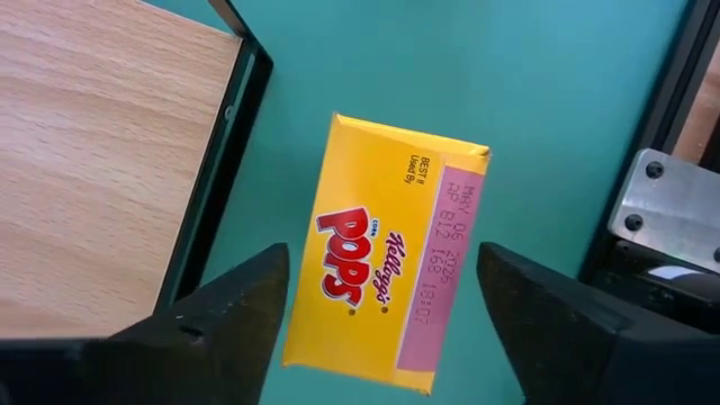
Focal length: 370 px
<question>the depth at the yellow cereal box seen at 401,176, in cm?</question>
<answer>roughly 9.2 cm</answer>
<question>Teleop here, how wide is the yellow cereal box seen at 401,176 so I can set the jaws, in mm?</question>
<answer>roughly 40 mm</answer>
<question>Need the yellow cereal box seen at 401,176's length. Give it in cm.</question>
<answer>roughly 6.5 cm</answer>
